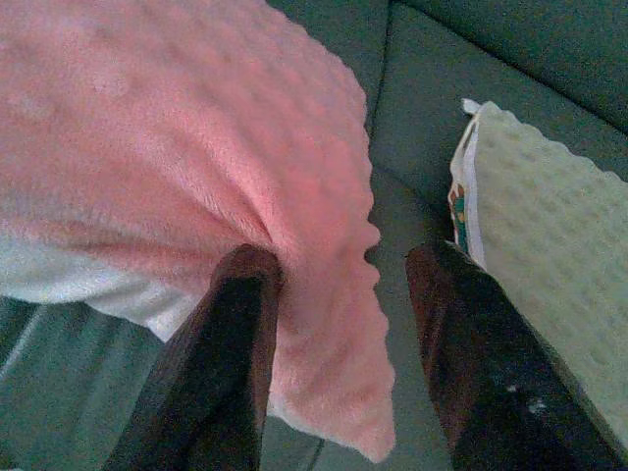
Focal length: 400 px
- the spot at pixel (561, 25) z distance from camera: 434 millimetres.
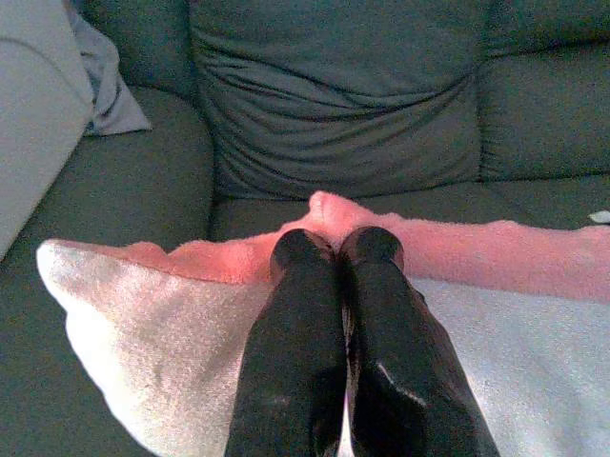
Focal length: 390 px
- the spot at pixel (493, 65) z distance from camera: 725 millimetres.
